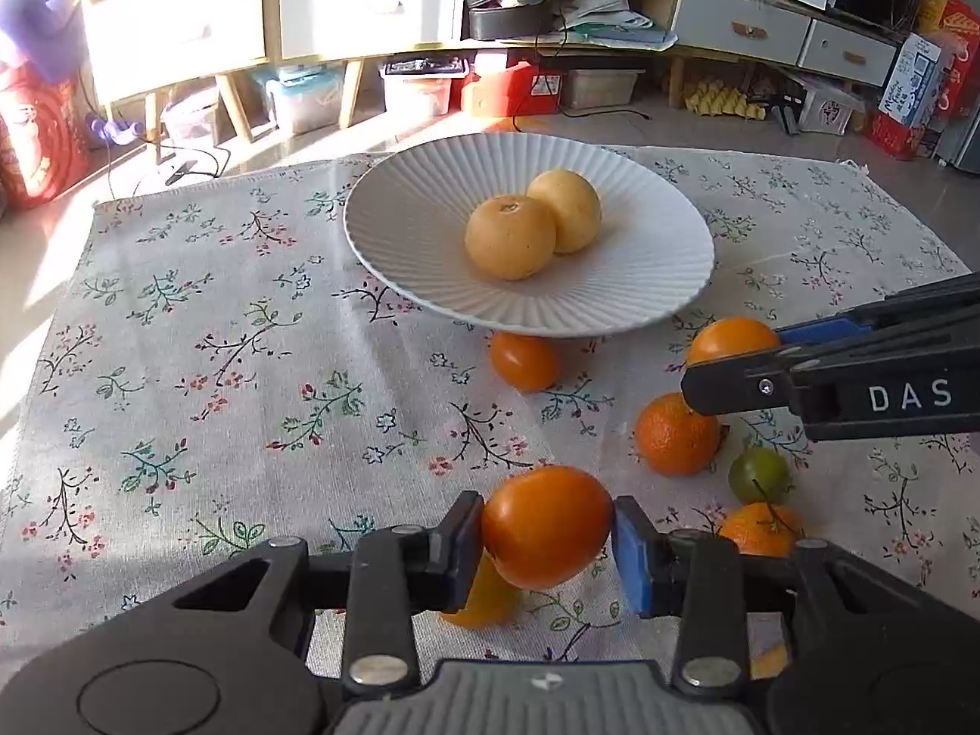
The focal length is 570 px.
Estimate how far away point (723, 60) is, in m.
1.290
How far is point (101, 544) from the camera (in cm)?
17.3
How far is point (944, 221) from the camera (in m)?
1.380
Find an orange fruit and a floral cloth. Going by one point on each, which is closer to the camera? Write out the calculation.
Orange fruit: at (547, 527), depth ≈ 13.2 cm
Floral cloth: at (185, 344), depth ≈ 25.6 cm
Compare the depths: 13.2 < 25.6
Closer to the camera: orange fruit
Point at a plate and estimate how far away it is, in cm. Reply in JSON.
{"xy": [412, 253], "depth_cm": 29.5}
